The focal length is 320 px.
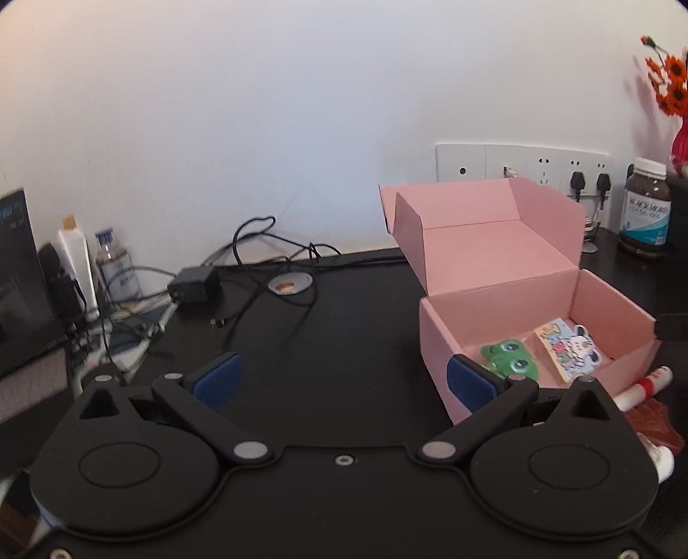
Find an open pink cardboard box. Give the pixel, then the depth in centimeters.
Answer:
(507, 275), 25.2 centimeters

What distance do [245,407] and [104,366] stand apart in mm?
206

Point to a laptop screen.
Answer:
(19,275)

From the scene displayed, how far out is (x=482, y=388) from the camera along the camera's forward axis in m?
0.106

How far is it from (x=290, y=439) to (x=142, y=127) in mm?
506

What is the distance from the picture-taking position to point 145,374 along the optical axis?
268 mm

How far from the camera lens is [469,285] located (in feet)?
0.806

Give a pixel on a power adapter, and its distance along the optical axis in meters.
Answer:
(193, 285), 0.382 meters

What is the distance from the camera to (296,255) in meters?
0.500

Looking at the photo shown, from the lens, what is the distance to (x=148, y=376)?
0.267m

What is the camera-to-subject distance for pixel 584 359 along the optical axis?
0.649 ft

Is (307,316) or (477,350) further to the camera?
(307,316)

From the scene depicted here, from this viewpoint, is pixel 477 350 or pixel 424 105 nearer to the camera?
pixel 477 350

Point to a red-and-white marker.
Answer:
[643,382]

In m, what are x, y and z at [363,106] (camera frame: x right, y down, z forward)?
(0.027, -0.257, 0.428)

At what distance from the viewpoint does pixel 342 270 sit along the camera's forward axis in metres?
0.445

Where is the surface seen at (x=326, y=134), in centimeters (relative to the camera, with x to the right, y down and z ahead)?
(-2.7, -21.6, 44.2)

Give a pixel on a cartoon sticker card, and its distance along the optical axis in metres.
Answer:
(568, 347), 0.212 metres

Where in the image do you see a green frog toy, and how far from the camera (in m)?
[510,360], 0.212 m

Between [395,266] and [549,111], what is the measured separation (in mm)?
412

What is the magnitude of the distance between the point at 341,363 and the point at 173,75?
0.488m

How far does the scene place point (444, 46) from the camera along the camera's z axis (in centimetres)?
38.9
